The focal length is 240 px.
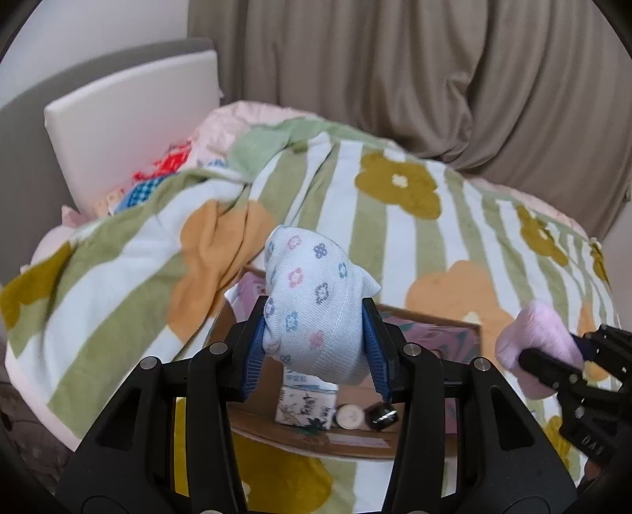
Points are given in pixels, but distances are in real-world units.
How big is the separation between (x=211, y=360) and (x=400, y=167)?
0.713m

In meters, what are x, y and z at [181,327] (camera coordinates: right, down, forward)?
(-0.188, 0.119, 0.284)

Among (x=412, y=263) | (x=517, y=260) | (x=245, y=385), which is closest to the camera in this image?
(x=245, y=385)

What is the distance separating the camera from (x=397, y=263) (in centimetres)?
43.9

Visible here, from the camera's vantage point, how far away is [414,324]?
0.259 m

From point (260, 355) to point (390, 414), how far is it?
0.811 ft

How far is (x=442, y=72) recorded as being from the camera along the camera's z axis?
0.583 m

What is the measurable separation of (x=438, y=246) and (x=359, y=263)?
0.628 ft

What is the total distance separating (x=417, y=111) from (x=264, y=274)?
76.5 cm

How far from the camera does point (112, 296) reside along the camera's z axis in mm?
226

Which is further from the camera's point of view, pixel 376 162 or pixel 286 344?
pixel 376 162

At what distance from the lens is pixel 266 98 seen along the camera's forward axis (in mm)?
880

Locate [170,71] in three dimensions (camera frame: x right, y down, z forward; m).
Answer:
(-0.450, -0.521, 0.506)

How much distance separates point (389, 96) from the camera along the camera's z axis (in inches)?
27.92

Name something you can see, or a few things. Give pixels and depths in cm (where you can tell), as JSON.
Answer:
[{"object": "white headboard cushion", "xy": [130, 123], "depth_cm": 45.9}, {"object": "pink sock", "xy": [538, 324]}, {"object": "open cardboard box", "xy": [316, 439], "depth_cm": 18.1}, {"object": "small patterned carton", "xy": [306, 409], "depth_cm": 22.1}, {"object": "round white lid", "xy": [350, 416], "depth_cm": 23.6}]

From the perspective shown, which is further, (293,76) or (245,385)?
(293,76)

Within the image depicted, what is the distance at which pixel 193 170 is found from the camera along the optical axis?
1.270ft

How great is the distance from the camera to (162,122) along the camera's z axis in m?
0.571
